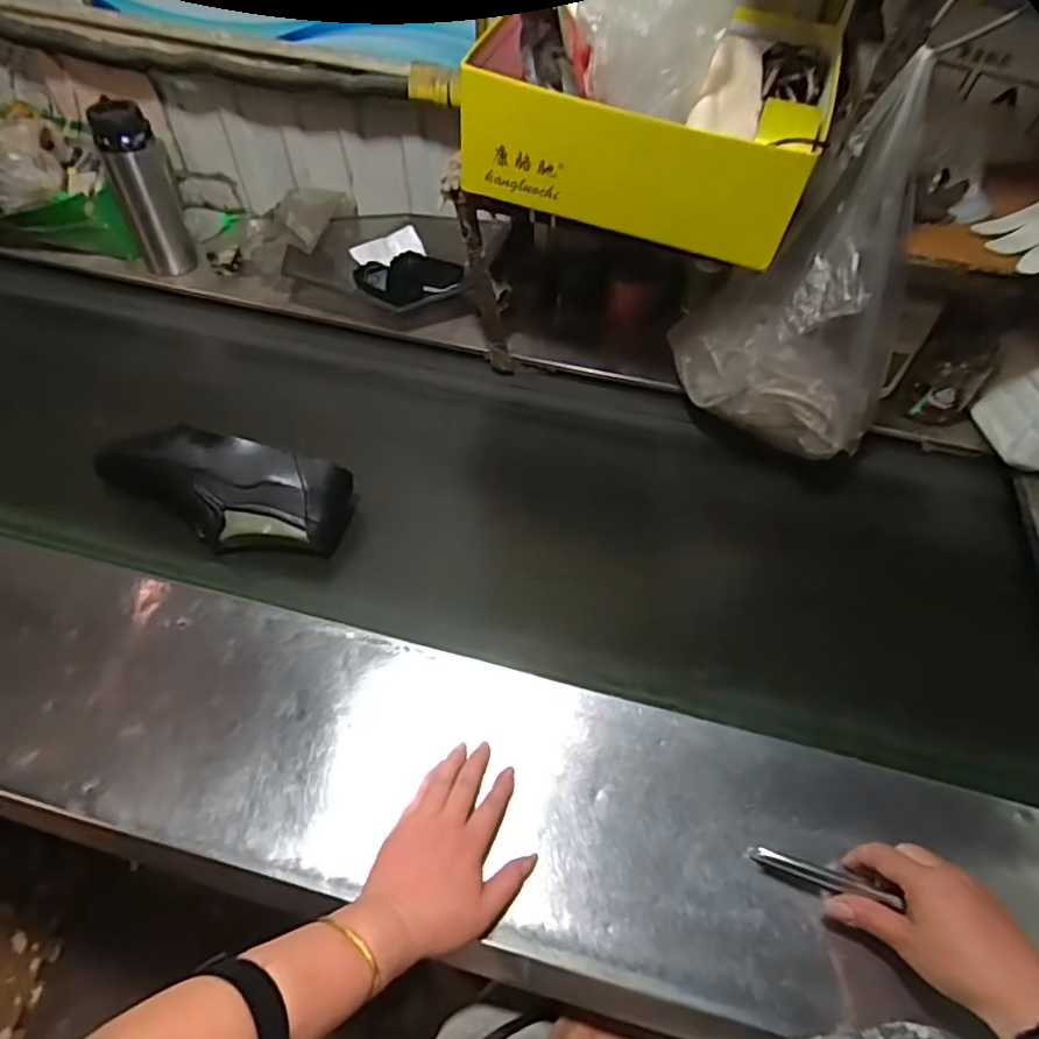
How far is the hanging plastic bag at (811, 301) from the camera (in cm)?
67.0
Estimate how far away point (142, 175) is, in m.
0.93
